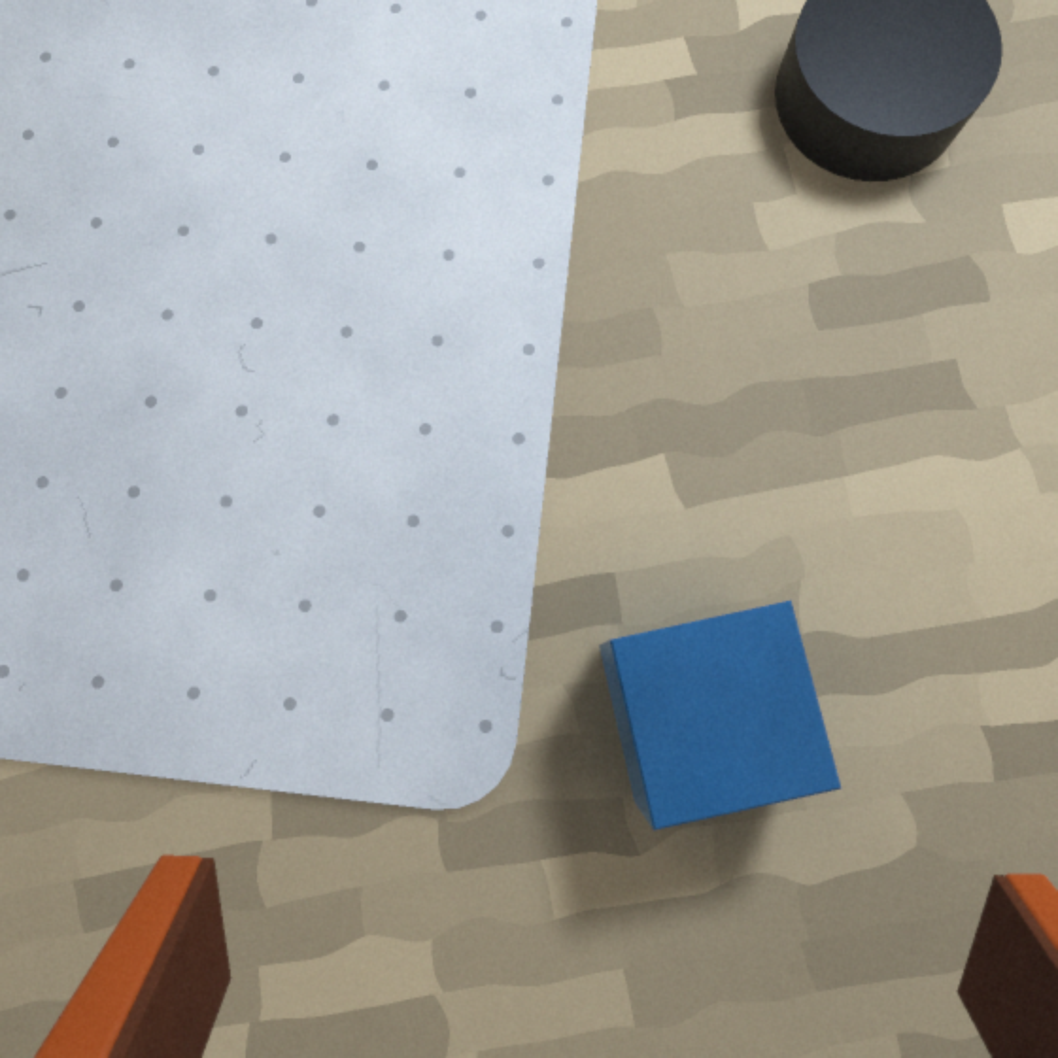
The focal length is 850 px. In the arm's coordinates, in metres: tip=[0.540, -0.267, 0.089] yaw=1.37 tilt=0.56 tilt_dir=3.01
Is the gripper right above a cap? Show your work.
Cap: at (885, 82)
Spot straight below the gripper: (571, 781)
Offset right in the image ~ 0.072 m
Offset up in the image ~ 0.169 m
Image right, in the arm's axes = (cos(yaw), sin(yaw)) = (cos(1.37), sin(1.37)) = (0.199, 0.980)
Image up, in the arm's axes = (-sin(yaw), cos(yaw)) = (-0.980, 0.199)
Move = offset right * image right + offset up * image up = 0.072 * (0.199, 0.980) + 0.169 * (-0.980, 0.199) = (-0.151, 0.104) m
Target = tip + move = (0.540, -0.267) + (-0.151, 0.104) = (0.389, -0.163) m
Length of the move = sqrt((-0.151)**2 + 0.104**2) = 0.183 m
Lined up (within 0.02 m)? 0.183 >= 0.02, so no
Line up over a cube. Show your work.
Cube: at (718, 716)
Spot straight below the gripper: (571, 781)
Offset right in the image ~ 0.027 m
Offset up in the image ~ 0.018 m
Image right, in the arm's axes = (cos(yaw), sin(yaw)) = (cos(1.37), sin(1.37)) = (0.199, 0.980)
Image up, in the arm's axes = (-sin(yaw), cos(yaw)) = (-0.980, 0.199)
Move = offset right * image right + offset up * image up = 0.027 * (0.199, 0.980) + 0.018 * (-0.980, 0.199) = (-0.012, 0.030) m
Target = tip + move = (0.540, -0.267) + (-0.012, 0.030) = (0.528, -0.237) m
Length of the move = sqrt((-0.012)**2 + 0.030**2) = 0.032 m
Lined up before moving (within 0.02 m)? 0.032 >= 0.02, so no
